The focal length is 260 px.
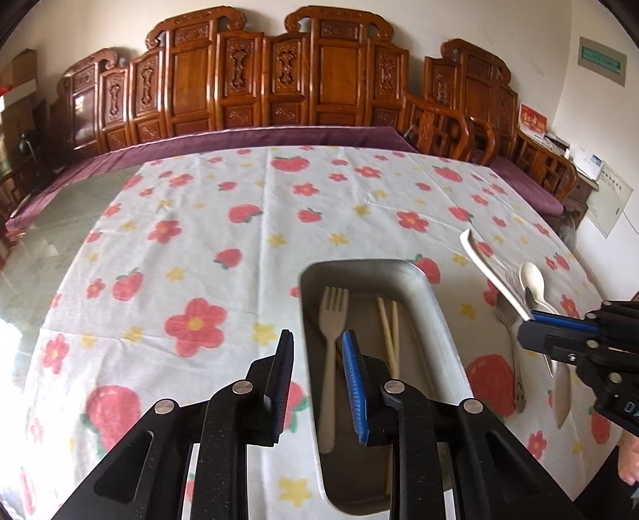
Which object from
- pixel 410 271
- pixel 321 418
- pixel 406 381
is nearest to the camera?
pixel 321 418

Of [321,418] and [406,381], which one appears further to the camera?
[406,381]

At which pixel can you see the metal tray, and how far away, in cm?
[439, 320], 20.6 cm

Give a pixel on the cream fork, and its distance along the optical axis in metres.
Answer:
(332, 345), 0.229 metres

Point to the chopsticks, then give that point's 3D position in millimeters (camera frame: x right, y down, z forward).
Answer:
(395,347), at (73, 83, 234)

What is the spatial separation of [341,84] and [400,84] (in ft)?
0.98

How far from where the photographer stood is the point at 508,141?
1199 mm

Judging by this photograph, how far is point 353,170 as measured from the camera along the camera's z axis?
0.51 m

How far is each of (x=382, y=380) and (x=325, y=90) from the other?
127.4 centimetres

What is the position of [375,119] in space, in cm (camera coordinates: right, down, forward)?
(27.7, -69.6, 113.6)

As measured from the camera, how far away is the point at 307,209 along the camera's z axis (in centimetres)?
39.8

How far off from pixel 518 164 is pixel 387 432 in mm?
1764

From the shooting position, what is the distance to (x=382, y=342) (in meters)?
0.24

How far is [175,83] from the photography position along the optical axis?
2.964 feet

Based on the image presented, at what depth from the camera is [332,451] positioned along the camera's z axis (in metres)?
0.17

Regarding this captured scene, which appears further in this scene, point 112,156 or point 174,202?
point 112,156

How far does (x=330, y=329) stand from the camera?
24.0 cm

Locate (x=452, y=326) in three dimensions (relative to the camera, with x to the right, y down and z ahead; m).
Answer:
(0.150, 0.074, 0.260)

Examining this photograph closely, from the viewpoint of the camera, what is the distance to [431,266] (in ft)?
1.07

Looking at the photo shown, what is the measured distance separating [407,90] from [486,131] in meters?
0.54
